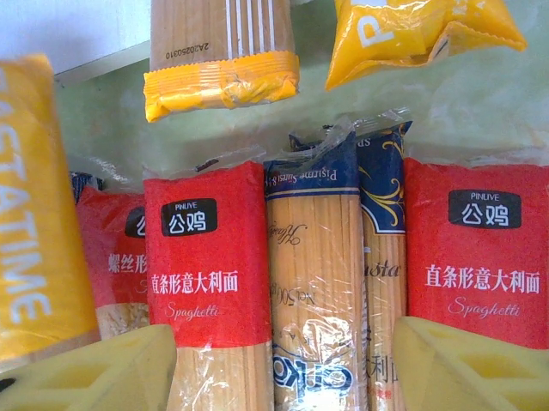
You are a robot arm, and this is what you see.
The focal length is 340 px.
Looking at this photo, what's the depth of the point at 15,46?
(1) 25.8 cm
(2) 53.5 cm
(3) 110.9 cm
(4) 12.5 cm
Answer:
(1) 25.8 cm
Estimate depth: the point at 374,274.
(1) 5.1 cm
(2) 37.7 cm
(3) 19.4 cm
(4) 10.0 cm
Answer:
(3) 19.4 cm
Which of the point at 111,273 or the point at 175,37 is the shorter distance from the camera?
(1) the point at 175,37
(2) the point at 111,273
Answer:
(1) the point at 175,37
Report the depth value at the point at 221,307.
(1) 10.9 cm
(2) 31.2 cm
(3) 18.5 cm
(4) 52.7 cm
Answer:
(3) 18.5 cm
